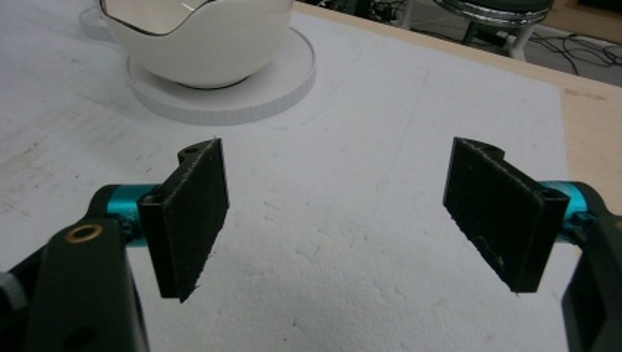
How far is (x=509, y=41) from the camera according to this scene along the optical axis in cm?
168.3

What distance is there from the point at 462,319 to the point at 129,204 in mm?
161

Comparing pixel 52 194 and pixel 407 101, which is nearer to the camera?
pixel 52 194

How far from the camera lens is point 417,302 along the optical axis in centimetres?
16.5

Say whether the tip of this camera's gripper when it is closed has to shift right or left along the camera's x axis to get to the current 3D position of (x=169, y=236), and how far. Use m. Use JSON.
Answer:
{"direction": "left", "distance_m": 0.041}

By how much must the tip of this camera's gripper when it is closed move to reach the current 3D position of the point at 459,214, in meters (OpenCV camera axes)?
(0.039, 0.006, -0.010)

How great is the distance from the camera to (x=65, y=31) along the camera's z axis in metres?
0.325

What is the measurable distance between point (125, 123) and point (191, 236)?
0.651 feet

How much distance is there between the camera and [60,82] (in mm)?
268

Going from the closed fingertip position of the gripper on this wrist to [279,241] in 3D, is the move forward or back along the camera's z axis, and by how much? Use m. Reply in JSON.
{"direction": "forward", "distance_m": 0.071}

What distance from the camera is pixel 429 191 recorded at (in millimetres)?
214

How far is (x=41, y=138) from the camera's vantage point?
0.737 ft

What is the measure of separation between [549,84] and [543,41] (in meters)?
1.906

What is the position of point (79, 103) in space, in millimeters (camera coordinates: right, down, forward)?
(-184, -58, 252)

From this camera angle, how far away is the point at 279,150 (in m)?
0.231

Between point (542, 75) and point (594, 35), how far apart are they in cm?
213.5

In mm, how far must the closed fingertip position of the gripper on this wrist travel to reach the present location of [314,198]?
93

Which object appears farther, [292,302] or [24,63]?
[24,63]

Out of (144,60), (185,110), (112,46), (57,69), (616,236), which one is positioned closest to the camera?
(616,236)

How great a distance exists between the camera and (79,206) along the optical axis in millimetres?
190

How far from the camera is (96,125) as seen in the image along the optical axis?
237 millimetres

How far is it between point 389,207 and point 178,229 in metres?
0.152

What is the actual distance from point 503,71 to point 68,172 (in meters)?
0.393

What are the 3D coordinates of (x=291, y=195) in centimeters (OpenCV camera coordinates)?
(-1.2, 1.3, 20.5)

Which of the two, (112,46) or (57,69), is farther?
(112,46)

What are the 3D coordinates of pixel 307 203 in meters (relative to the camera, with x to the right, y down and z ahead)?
(-0.002, 0.017, 0.202)

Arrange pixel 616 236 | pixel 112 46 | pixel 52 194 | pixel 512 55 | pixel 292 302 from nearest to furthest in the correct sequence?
pixel 616 236
pixel 292 302
pixel 52 194
pixel 112 46
pixel 512 55
